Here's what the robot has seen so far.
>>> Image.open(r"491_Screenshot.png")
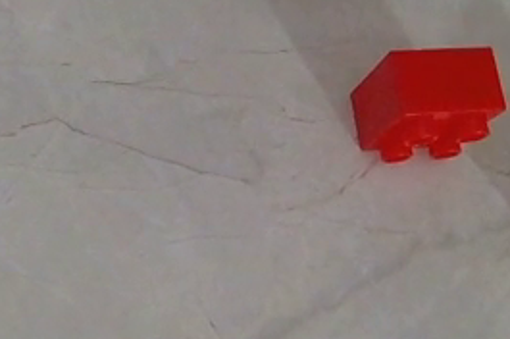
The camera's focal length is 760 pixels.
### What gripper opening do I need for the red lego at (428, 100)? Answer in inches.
approx. 1.7 inches

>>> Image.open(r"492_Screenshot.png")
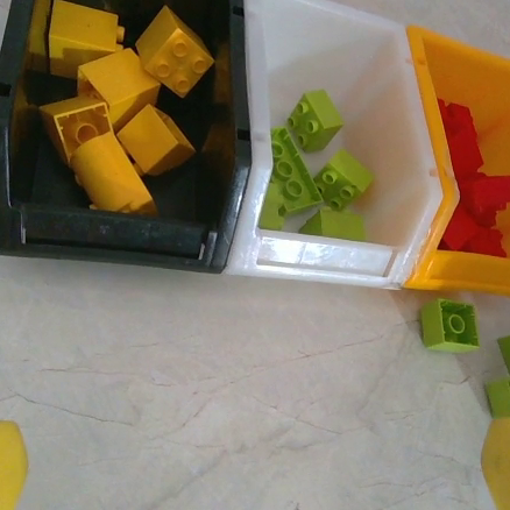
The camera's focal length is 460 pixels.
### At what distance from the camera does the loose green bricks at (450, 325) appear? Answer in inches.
approx. 12.3 inches

